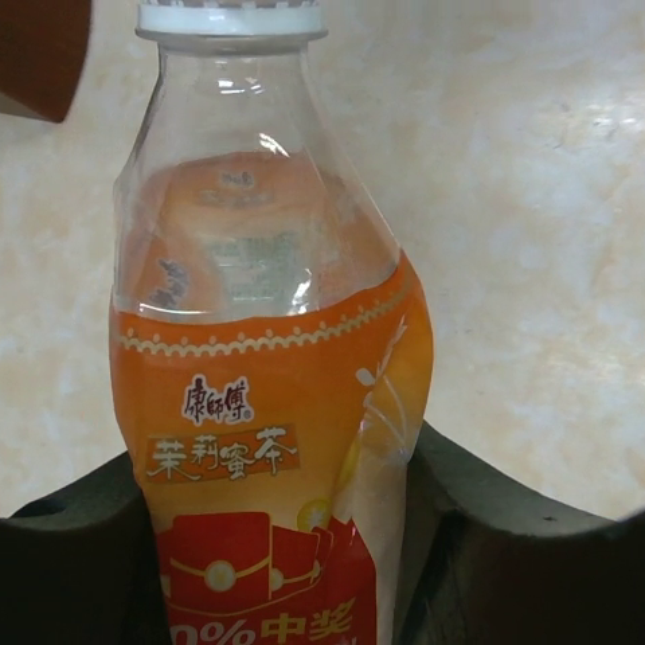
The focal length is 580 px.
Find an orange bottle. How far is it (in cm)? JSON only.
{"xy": [272, 332], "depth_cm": 8.3}
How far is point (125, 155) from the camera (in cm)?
35.3
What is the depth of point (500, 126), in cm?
28.1
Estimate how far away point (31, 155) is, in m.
0.377
